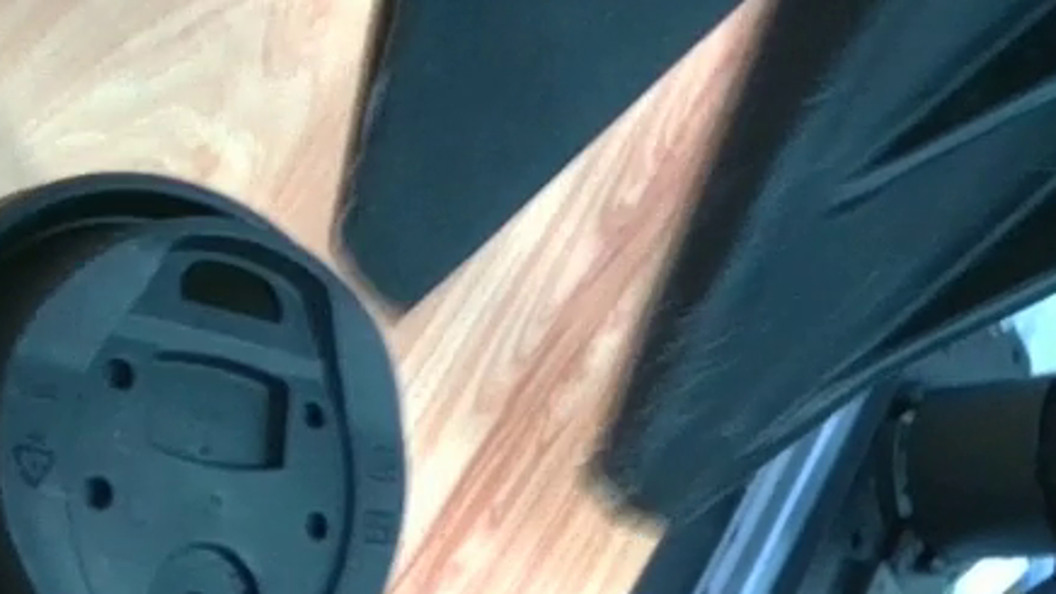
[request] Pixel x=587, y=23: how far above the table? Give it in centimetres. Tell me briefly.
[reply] Pixel x=587, y=23 is 17.9 centimetres above the table.
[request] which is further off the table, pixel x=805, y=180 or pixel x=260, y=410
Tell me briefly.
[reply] The one that's higher is pixel x=805, y=180.
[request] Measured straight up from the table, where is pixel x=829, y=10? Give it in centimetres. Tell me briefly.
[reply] Pixel x=829, y=10 is 22.5 centimetres above the table.
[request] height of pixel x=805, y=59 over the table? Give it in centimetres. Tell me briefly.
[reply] Measured up from the table, pixel x=805, y=59 is at 22.3 centimetres.
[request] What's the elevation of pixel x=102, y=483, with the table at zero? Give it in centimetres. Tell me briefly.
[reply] Pixel x=102, y=483 is 10.3 centimetres above the table.
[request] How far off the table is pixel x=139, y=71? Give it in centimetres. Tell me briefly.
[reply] Pixel x=139, y=71 is 0.0 centimetres above the table.
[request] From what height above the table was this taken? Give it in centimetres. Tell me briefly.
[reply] The lens's height over the table is 29.4 centimetres.
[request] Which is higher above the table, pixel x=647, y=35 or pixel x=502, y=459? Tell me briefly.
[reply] The one that's higher is pixel x=647, y=35.
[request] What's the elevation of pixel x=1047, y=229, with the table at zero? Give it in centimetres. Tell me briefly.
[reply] Measured up from the table, pixel x=1047, y=229 is at 22.5 centimetres.
